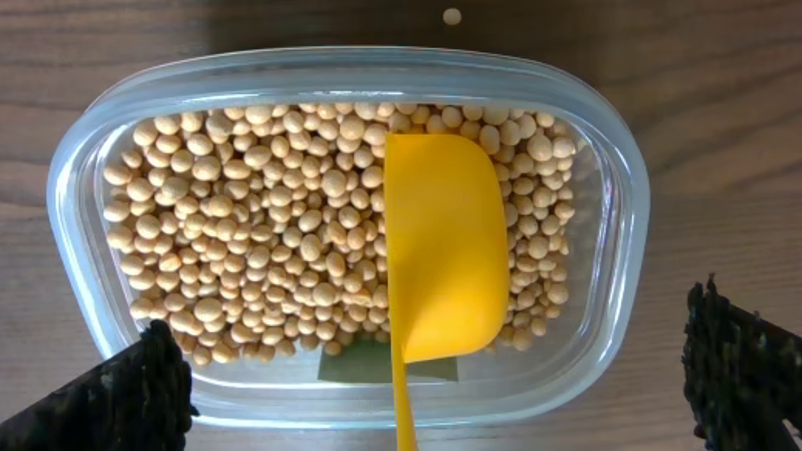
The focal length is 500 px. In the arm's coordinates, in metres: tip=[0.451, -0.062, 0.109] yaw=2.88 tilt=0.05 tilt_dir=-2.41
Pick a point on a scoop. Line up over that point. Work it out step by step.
Scoop: pixel (444, 207)
Spot straight below the gripper: (413, 262)
Gap right in the picture: about 0.007 m
Gap up in the picture: about 0.011 m
Picture right, in the arm's axes = (cos(yaw), sin(yaw)) = (cos(2.88), sin(2.88)) = (-0.966, 0.259)
Picture up, in the arm's axes = (-sin(yaw), cos(yaw)) = (-0.259, -0.966)
Move = gap right * picture right + gap up * picture up = 0.007 * (-0.966, 0.259) + 0.011 * (-0.259, -0.966) = (-0.010, -0.009) m
Goal = tip + move = (0.451, -0.062) + (-0.010, -0.009) = (0.441, -0.071) m
Distance to move = sqrt((-0.010)^2 + (-0.009)^2) = 0.013 m
Already lined up (within 0.02 m)? 0.013 < 0.02, so yes
